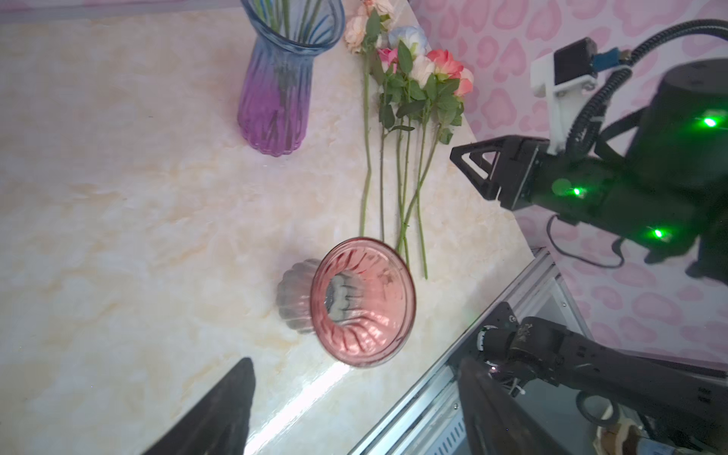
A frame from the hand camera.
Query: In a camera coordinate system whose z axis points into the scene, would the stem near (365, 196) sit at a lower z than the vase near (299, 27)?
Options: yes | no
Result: no
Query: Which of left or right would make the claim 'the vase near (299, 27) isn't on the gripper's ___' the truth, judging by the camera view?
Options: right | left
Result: right
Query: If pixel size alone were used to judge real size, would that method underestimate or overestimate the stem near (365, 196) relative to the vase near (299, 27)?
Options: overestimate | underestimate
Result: underestimate
